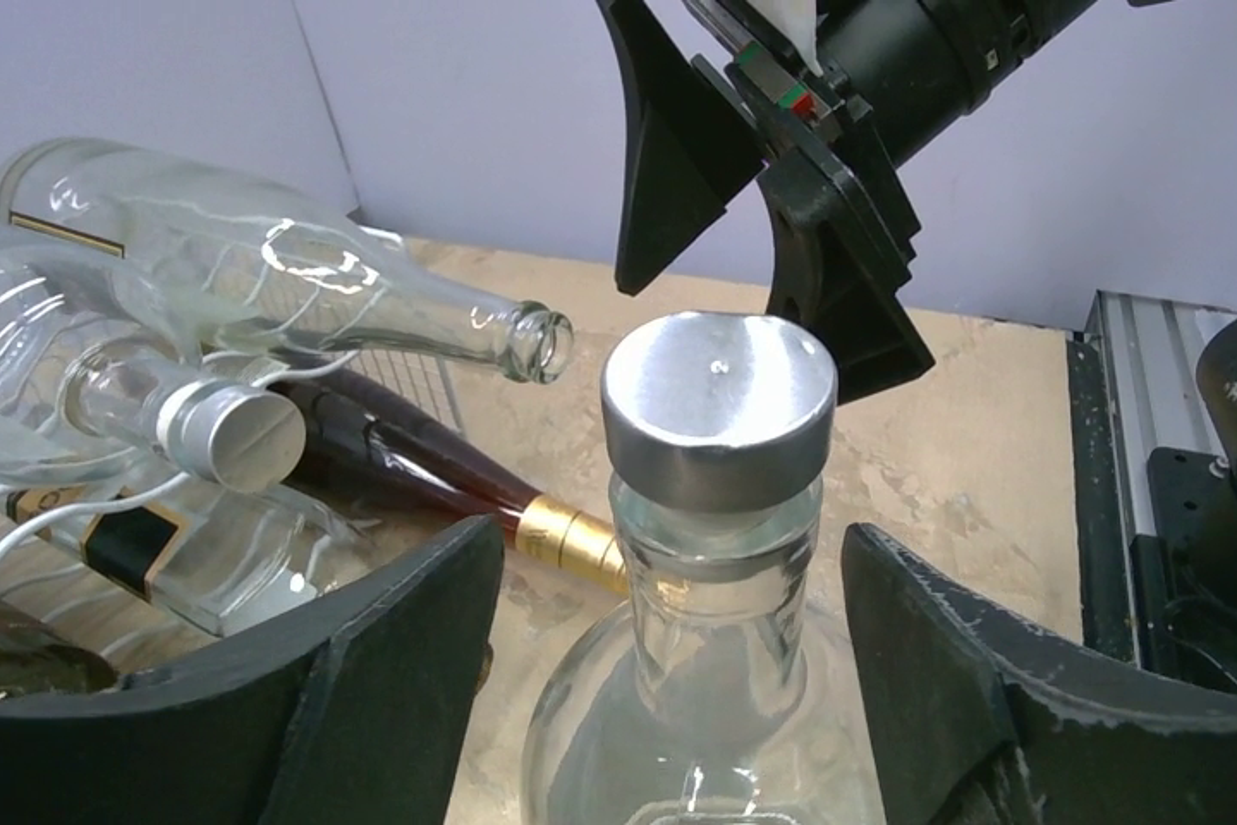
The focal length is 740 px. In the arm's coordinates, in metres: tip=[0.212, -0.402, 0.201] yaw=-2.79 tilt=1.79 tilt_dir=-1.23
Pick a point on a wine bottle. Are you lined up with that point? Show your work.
Wine bottle: at (26, 662)
Going straight down, the gripper lands: below the picture
Gap right in the picture ≈ -0.250 m
Gap up in the picture ≈ 0.061 m
Picture right, in the arm's axes = (cos(yaw), sin(yaw)) = (cos(-2.79), sin(-2.79)) = (-0.939, -0.344)
Picture up, in the arm's axes = (-sin(yaw), cos(yaw)) = (0.344, -0.939)
Move = gap right * picture right + gap up * picture up = -0.250 * (-0.939, -0.344) + 0.061 * (0.344, -0.939) = (0.256, 0.029) m
New position = tip + move = (0.212, -0.402) + (0.256, 0.029) = (0.468, -0.373) m
Length of the move = sqrt(0.256^2 + 0.029^2) = 0.258 m
Lined up (within 0.02 m)? 0.258 >= 0.02, so no
